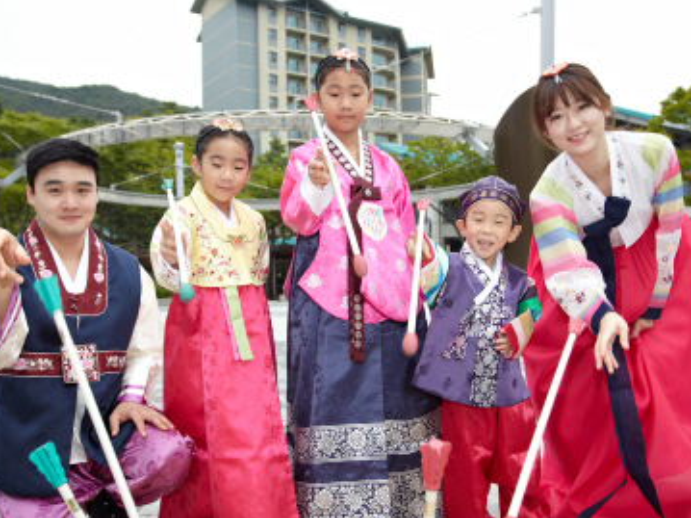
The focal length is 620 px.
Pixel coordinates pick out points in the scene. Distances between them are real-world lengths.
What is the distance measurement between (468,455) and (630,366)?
2.70ft

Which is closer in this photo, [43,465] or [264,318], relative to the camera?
[43,465]

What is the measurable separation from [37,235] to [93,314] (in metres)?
0.38

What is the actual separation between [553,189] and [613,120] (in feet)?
1.39

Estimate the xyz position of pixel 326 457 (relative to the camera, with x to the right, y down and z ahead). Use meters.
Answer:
(-0.07, 0.78, 2.43)

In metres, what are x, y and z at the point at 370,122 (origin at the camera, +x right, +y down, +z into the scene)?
(0.55, -2.94, 13.48)

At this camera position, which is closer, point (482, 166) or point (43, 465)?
point (43, 465)

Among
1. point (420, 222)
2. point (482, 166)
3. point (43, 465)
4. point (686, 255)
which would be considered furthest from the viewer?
point (482, 166)

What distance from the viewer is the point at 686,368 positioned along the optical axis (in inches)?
107

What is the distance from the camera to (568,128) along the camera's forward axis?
2615mm

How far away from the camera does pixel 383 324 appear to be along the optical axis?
2.56 m

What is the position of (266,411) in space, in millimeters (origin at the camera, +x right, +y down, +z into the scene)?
(-313, 607, 2480)

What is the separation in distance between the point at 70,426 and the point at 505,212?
6.48 feet

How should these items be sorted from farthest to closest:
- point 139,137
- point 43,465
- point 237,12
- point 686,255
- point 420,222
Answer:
point 237,12 > point 139,137 > point 686,255 > point 420,222 > point 43,465

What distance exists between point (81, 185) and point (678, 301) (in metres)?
2.57

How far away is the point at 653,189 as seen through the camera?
8.82 feet

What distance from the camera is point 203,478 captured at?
2561mm

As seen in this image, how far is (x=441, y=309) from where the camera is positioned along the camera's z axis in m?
2.67

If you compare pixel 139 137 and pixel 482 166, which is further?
pixel 482 166

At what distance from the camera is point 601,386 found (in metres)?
2.76

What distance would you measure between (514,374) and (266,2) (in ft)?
148

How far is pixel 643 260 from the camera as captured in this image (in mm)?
2747

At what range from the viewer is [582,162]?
8.92 ft
